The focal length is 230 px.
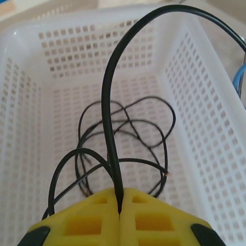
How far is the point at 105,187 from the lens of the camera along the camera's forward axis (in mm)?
292

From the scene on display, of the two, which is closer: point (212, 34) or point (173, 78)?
point (173, 78)

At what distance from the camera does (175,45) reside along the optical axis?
12.55 inches

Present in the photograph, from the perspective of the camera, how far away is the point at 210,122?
0.254 meters

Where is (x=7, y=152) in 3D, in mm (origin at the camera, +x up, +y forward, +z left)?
(-33, 247, 128)

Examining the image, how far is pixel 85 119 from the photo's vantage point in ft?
1.110

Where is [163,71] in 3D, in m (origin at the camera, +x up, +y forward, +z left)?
(0.082, 0.359, -0.065)

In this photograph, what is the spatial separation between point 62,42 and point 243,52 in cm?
31.3

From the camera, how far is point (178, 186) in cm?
29.1

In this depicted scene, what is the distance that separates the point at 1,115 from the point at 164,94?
0.229m

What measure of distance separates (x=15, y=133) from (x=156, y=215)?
242mm

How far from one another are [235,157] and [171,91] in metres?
0.146

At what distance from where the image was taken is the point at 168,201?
282mm

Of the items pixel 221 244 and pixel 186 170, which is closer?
pixel 221 244

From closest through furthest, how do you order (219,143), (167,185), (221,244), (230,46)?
(221,244), (219,143), (167,185), (230,46)

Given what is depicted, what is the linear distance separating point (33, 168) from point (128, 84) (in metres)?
0.191

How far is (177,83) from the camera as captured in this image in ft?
1.060

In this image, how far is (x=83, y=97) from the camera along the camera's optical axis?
1.173 ft

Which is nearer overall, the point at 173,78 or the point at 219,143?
the point at 219,143

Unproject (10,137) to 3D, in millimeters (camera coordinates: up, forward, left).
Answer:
(-17, 260, 131)

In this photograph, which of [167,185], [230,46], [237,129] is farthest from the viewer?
[230,46]

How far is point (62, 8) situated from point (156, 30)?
0.152 meters

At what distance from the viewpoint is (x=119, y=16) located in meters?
0.320
